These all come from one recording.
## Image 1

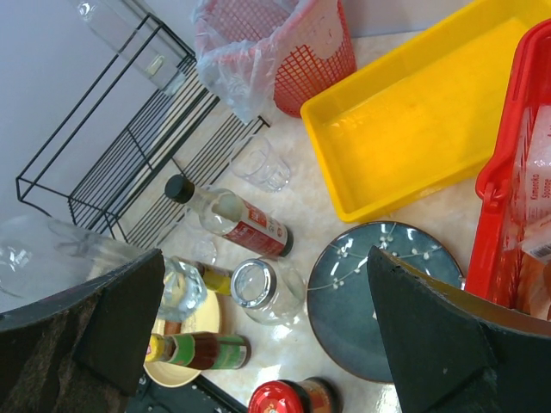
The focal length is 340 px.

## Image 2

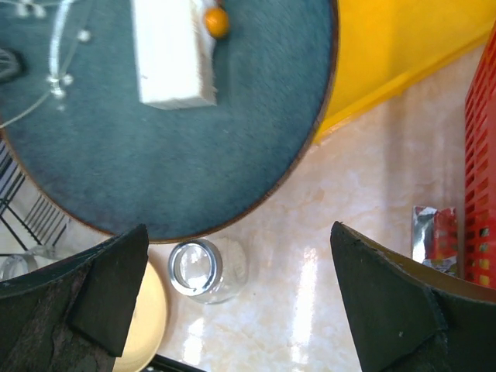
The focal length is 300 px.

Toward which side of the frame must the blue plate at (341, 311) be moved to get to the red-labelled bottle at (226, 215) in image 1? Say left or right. left
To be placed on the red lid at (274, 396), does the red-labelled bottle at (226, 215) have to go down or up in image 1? down
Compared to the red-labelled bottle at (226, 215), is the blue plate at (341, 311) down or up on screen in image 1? down
